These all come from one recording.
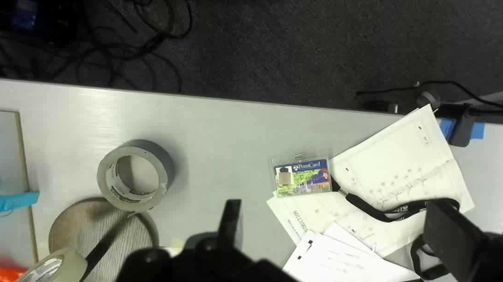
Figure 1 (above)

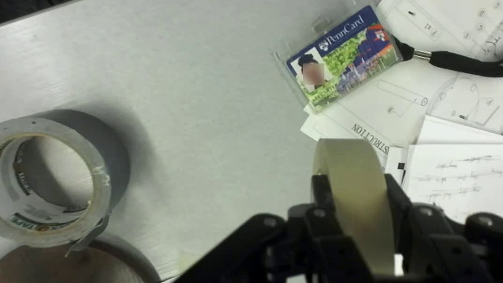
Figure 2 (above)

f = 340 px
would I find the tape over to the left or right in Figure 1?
left
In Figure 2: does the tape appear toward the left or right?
right
